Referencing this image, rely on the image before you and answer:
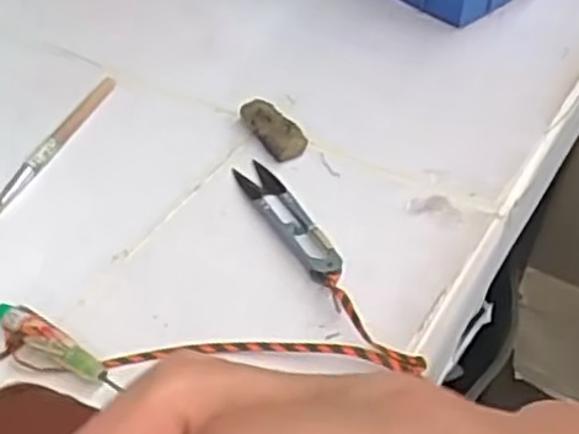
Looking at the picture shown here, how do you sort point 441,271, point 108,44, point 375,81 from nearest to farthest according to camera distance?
point 441,271 < point 375,81 < point 108,44

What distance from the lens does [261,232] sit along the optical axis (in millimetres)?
445

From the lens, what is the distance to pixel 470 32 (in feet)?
1.918

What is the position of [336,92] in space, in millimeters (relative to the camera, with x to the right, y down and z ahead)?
(30, -80, 531)

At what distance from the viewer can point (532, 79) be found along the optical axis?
0.547m

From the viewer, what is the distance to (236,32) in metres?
0.600

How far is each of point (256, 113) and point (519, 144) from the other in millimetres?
159

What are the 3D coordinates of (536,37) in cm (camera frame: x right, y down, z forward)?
(17.4, -12.7, 58.4)

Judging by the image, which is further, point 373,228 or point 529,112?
point 529,112

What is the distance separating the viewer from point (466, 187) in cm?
47.2

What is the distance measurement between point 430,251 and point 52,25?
356 millimetres

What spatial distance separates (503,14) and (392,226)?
0.777 feet

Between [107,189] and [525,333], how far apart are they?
2.142 ft

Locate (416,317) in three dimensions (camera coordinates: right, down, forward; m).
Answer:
(0.062, 0.049, 0.404)

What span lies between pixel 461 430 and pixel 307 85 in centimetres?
39.3

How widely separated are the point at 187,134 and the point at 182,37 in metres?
0.122

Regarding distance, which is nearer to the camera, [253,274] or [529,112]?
[253,274]

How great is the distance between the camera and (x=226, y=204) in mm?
463

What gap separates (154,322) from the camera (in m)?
0.407

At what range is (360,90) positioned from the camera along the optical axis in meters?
0.533

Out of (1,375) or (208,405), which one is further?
(1,375)

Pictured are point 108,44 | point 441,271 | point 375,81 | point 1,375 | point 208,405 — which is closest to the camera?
point 208,405

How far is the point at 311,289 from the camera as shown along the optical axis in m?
0.417
